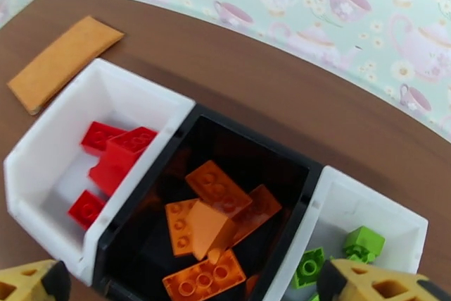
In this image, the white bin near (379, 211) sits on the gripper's right.
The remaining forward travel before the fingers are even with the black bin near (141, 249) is 124 mm.
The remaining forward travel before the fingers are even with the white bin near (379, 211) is 98 mm.
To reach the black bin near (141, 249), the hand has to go left.
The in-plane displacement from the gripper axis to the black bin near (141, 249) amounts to 58 mm to the left and 128 mm down.
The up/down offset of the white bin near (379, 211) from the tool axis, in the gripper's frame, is 67 mm down.
